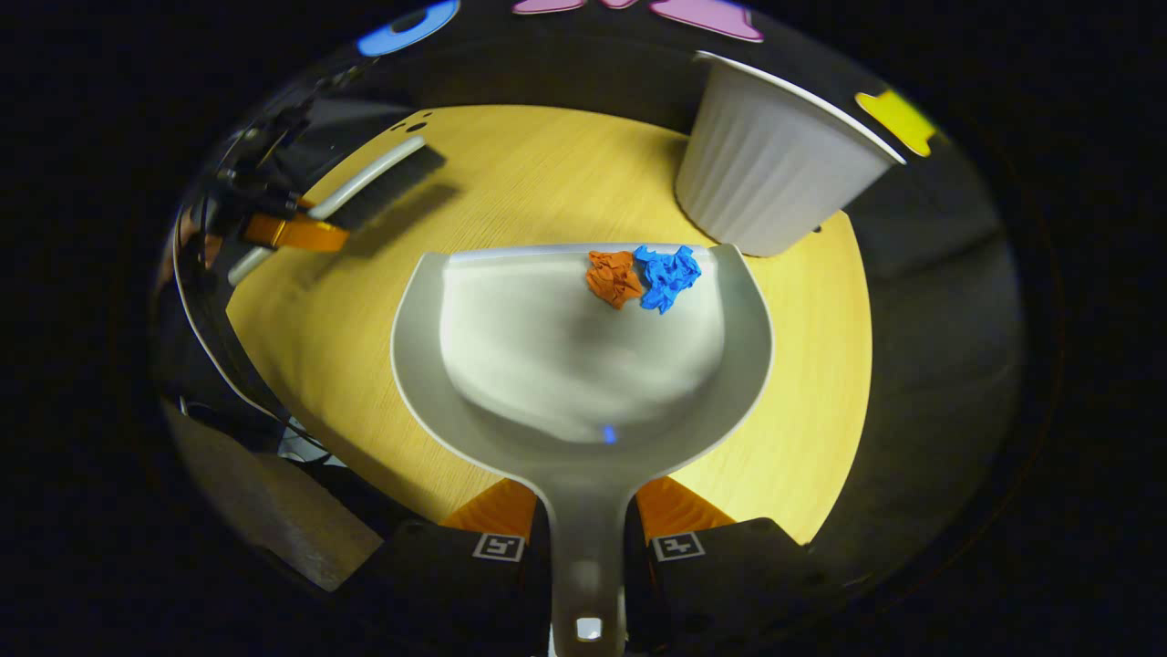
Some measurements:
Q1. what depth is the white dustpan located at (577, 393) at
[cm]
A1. Maybe 16.3 centimetres.

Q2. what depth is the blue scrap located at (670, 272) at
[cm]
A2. Maybe 17.7 centimetres.

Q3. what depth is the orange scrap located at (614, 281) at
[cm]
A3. Maybe 17.9 centimetres.

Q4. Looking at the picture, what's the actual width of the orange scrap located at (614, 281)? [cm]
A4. Something like 3.1 centimetres.

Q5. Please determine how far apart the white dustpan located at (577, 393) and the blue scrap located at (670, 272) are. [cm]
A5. Close to 10.3 centimetres.

